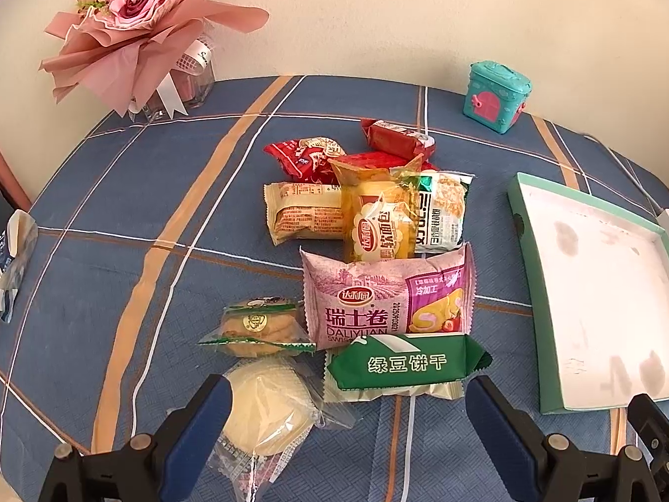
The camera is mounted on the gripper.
With the pink roll packet at [415, 294] as the destination, does the teal toy box at [498, 93] travel closer to the camera or farther from the camera?
=> closer
The teal toy box at [498, 93] stays put while the green packet at [376, 360] is moved to it. Is that move closer to the camera or farther from the camera?
=> farther
Taking the green packet at [376, 360] as the fixed target, in which direction, right or left, must the teal toy box at [498, 93] travel within the frame?
=> left
Is the width of the green packet at [376, 360] larger than 5 cm? (yes/no)
=> no
To head to the green packet at [376, 360], should the teal toy box at [498, 93] move down or up in the image?
=> down
To place the pink roll packet at [415, 294] at the teal toy box at [498, 93], would a person move it down or up in the picture?
=> up
